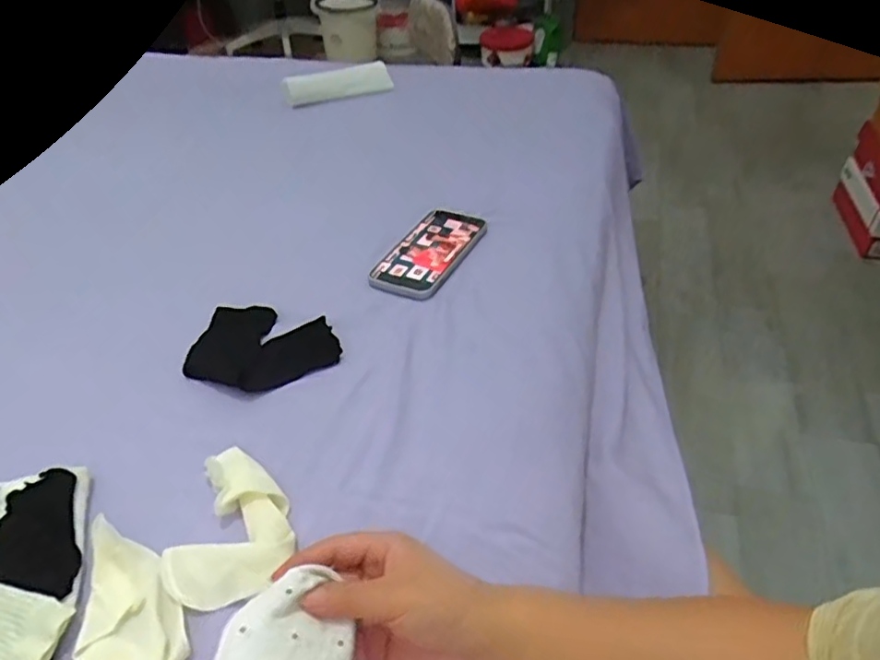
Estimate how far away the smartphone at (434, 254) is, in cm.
69.5
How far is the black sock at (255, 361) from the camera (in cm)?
58.1
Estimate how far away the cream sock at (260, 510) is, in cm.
43.4
